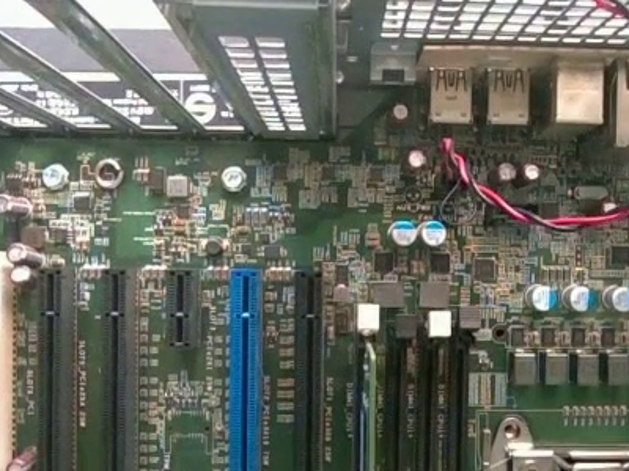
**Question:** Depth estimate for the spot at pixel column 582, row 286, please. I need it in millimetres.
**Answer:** 196

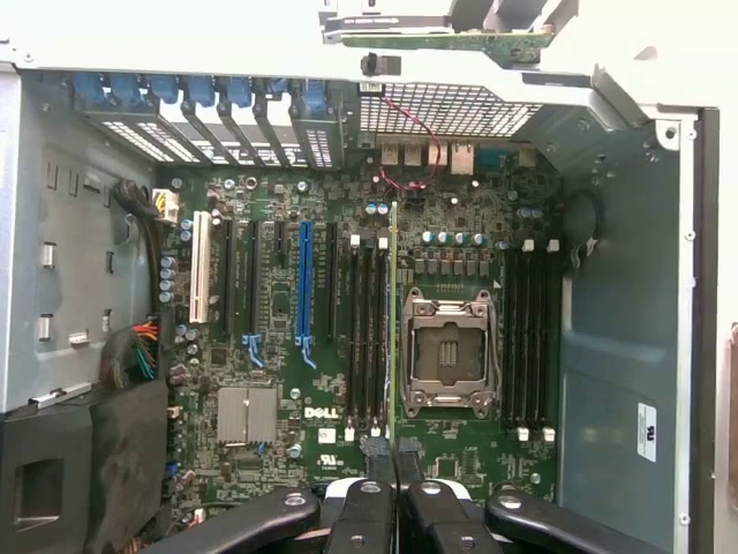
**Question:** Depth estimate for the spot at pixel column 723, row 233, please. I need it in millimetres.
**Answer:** 396

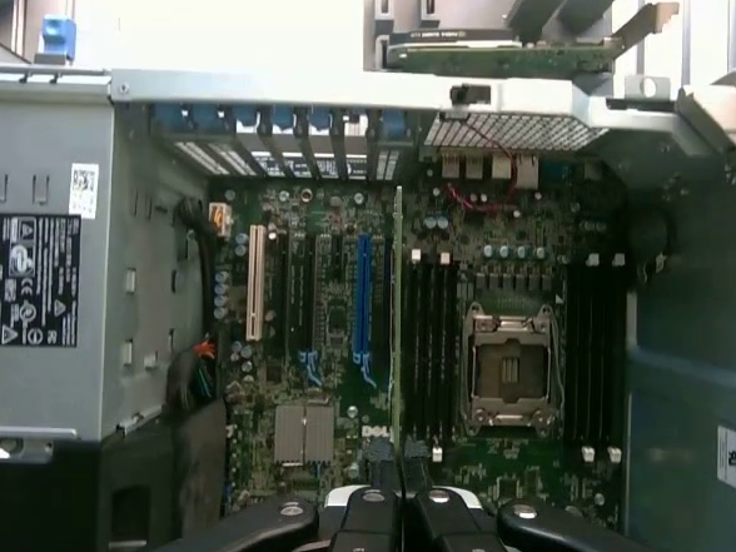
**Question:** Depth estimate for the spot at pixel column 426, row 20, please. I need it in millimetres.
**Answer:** 380

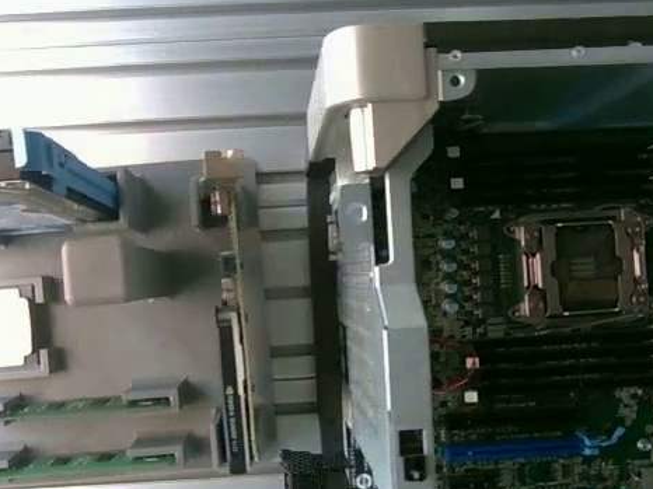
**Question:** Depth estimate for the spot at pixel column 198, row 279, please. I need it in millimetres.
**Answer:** 366

